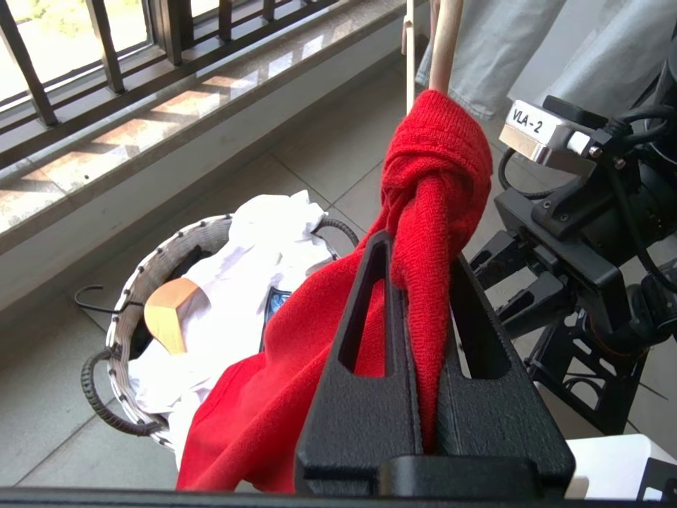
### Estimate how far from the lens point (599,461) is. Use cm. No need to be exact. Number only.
37

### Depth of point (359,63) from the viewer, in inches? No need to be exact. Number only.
54

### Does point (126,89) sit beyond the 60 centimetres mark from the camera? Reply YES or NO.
YES

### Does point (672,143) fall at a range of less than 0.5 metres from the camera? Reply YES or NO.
YES

